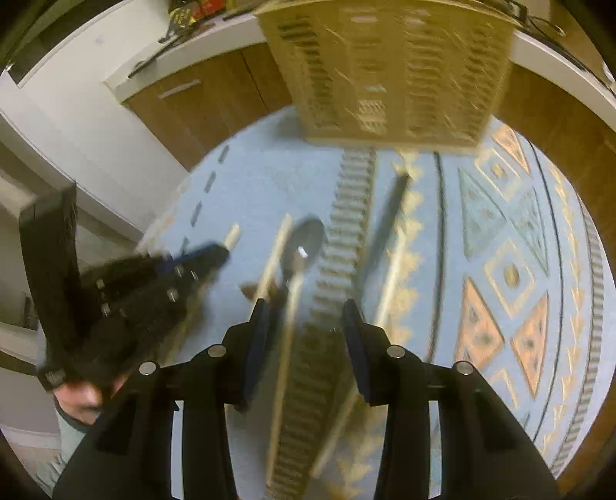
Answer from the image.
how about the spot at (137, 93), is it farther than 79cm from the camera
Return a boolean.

False

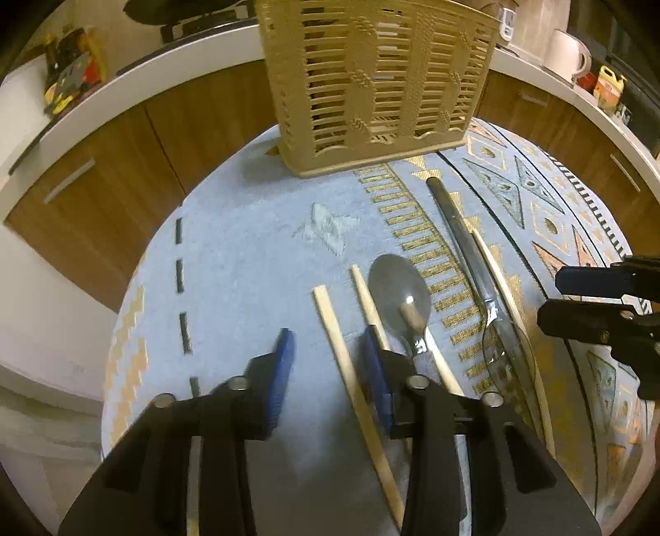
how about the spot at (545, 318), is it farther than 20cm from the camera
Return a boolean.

False

